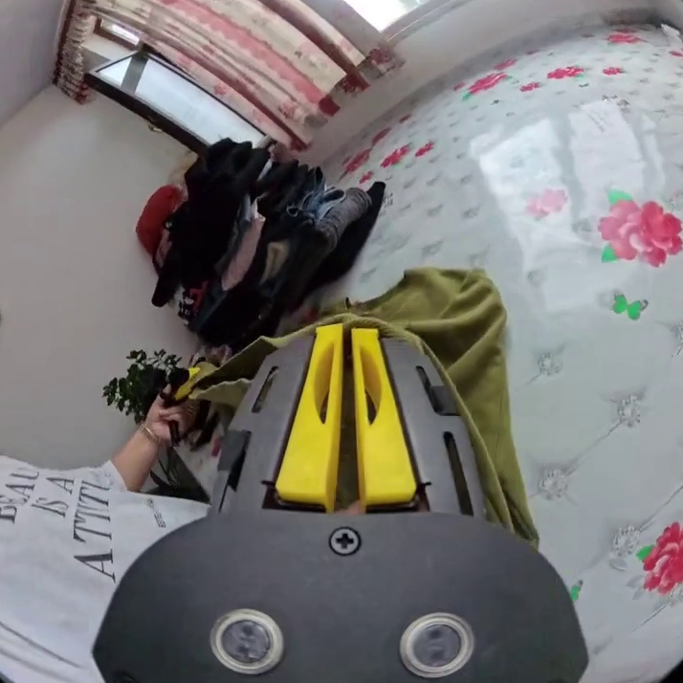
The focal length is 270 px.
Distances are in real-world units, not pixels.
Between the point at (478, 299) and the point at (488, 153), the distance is 0.518 meters.
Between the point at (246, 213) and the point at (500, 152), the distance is 0.707 meters.
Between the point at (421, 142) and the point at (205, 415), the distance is 1.439 meters.
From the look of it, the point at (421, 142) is 0.884 meters from the camera.
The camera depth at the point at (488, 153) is 0.570 meters.
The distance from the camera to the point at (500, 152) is 0.534 meters.
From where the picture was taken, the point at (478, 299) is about 0.395 meters away.
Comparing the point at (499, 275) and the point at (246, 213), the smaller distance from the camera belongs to the point at (499, 275).
